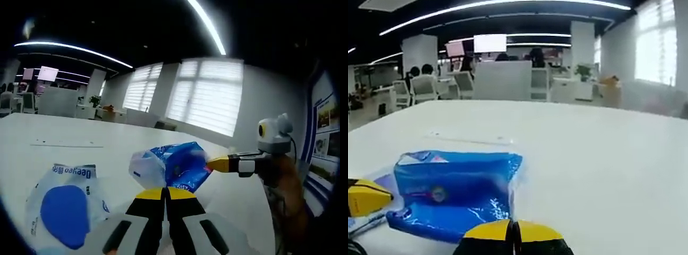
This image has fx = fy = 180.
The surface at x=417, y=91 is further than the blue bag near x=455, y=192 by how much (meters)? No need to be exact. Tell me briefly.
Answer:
2.7 meters more distance.
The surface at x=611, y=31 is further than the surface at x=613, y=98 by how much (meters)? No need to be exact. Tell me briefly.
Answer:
1.6 meters more distance.
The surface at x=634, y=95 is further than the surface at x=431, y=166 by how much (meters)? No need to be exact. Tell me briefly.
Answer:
1.1 meters more distance.
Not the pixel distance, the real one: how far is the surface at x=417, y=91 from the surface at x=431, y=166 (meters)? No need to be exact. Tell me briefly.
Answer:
Roughly 3.2 meters.
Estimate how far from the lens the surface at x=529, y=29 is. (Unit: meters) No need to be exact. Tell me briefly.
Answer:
Approximately 4.9 meters.
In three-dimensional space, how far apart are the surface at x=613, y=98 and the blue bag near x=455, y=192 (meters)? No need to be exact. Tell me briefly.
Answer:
My estimate is 3.3 meters.
